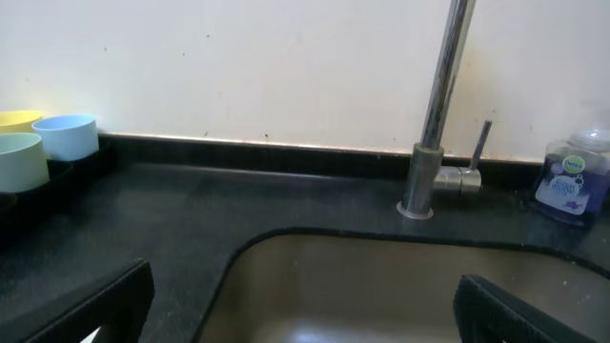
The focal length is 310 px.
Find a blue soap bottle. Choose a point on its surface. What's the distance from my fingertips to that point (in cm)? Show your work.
Where the fingertips would meet: at (304, 270), depth ≈ 9.9 cm
Blue soap bottle: at (572, 176), depth ≈ 42.3 cm
Forward = object depth − fingertip depth = 42.3 − 9.9 = 32.4 cm
Right of the fingertips ≈ 36.7 cm
Down from the fingertips ≈ -2.8 cm
Straight-line distance = √(forward² + right² + down²) = √(32.4² + 36.7² + (-2.8)²) = 49.0 cm
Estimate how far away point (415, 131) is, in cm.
48.6
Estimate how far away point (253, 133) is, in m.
0.502
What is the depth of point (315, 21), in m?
0.427
